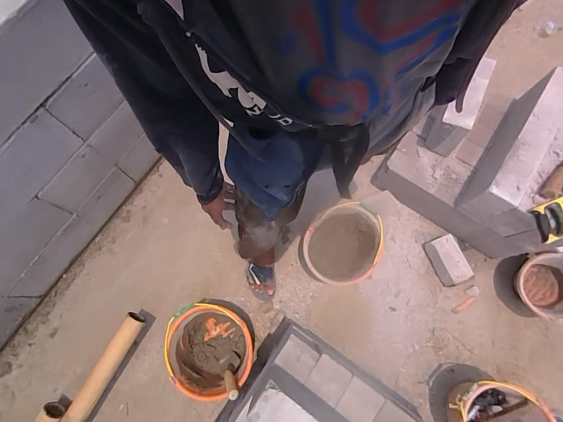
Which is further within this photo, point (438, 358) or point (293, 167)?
point (438, 358)

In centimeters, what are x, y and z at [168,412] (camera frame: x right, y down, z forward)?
(-43.7, 77.5, 118.4)

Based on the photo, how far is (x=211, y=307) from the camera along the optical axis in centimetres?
108.5

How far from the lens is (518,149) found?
1054 mm

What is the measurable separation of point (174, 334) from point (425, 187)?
3.584ft

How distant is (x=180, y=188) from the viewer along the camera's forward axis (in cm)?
147.1

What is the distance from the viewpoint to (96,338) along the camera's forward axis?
48.58 inches

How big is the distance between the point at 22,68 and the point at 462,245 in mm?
1634

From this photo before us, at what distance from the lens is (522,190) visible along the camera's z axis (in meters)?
1.019

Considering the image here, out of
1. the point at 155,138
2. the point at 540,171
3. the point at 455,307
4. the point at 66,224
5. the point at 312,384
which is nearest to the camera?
the point at 155,138

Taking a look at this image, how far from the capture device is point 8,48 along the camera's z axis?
688 millimetres

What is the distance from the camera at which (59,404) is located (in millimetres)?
1128

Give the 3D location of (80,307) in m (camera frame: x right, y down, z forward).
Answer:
(-0.841, 0.405, 1.276)

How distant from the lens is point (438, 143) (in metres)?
1.258

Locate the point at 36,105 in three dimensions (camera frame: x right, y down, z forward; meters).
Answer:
(-0.658, -0.283, 0.811)

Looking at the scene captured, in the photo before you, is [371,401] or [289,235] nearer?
[371,401]

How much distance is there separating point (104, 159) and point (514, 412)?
5.612 feet

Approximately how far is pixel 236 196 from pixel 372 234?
2.344ft

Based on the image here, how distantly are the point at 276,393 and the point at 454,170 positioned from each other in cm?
107.1

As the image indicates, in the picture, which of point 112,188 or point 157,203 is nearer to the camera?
point 112,188

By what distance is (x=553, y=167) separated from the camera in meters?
1.029

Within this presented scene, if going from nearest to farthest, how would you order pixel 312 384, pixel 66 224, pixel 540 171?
pixel 312 384 < pixel 540 171 < pixel 66 224

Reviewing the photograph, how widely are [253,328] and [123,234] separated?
0.717m
